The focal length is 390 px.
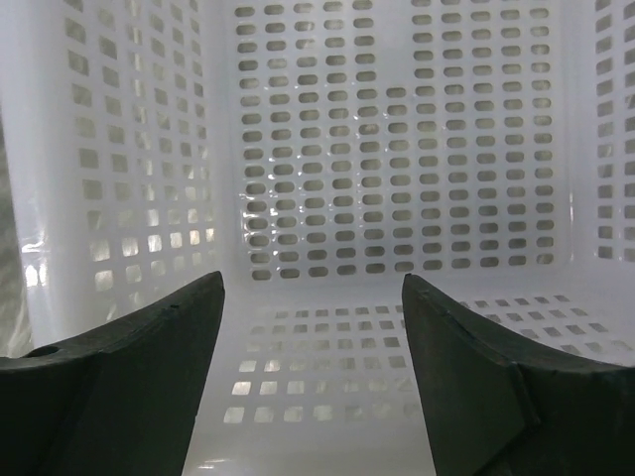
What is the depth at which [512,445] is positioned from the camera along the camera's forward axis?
0.065 meters

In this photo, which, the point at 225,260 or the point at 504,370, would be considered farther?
the point at 225,260

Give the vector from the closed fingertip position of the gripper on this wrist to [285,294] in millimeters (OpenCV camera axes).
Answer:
(-17, 15, 74)

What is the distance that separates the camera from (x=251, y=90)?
213 millimetres

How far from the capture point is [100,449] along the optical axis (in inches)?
2.87

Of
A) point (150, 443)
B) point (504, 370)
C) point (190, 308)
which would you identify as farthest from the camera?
point (190, 308)

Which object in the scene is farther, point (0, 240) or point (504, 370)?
point (0, 240)

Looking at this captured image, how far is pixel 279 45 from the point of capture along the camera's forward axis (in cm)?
21.1

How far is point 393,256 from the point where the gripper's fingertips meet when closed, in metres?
0.085

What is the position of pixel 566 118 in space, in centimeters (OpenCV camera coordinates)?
(13.4, -6.6, 21.5)

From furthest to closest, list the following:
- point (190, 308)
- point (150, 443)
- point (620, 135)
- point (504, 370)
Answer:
point (620, 135)
point (190, 308)
point (150, 443)
point (504, 370)

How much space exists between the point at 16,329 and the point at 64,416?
215 mm

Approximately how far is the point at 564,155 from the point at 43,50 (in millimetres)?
242

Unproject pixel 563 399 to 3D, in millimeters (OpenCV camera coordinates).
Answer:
(30, 21, 49)

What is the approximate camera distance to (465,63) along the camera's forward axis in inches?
8.30

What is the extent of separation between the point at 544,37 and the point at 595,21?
0.026 meters

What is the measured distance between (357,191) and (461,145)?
6.4 cm

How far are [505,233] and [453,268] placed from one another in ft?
0.116

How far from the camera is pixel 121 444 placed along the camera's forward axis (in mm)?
79

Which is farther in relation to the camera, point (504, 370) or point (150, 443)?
point (150, 443)

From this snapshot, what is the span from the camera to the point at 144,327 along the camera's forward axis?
0.091 meters

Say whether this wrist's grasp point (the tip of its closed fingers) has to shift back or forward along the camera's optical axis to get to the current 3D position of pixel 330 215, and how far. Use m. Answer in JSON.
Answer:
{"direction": "forward", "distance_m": 0.071}

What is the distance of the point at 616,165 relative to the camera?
0.677ft

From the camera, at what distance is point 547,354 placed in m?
0.075

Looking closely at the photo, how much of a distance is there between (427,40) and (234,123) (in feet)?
0.375

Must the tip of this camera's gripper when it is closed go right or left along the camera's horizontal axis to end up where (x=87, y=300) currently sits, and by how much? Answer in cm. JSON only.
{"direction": "left", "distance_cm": 7.3}

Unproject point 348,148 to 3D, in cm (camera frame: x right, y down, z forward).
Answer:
(1.3, -4.9, 21.7)
